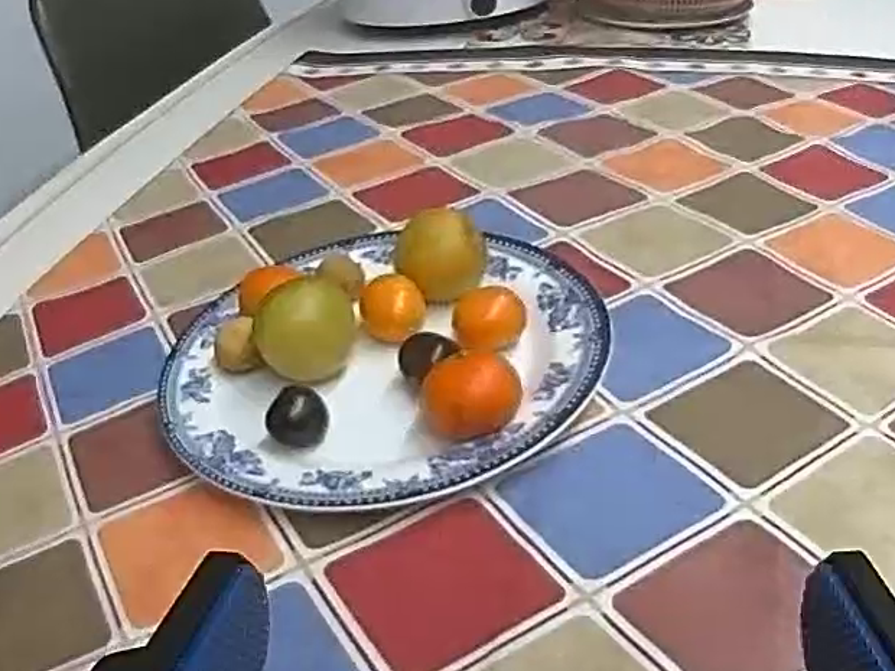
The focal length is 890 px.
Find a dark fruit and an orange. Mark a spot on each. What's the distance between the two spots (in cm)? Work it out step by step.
Dark fruit: at (300, 417), depth ≈ 36.7 cm
Orange: at (468, 397), depth ≈ 35.7 cm
Difference in the image plane ≈ 7.3 cm
Depth difference = 36.7 - 35.7 = 1.0 cm
Straight-line distance = √(difference in the image plane² + depth difference²) = √(7.3² + 1.0²) = 7.4 cm
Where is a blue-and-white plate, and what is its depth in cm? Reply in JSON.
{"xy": [380, 456], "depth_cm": 36.7}
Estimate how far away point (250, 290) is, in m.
0.43
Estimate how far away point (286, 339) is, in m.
0.39
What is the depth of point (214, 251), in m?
0.54
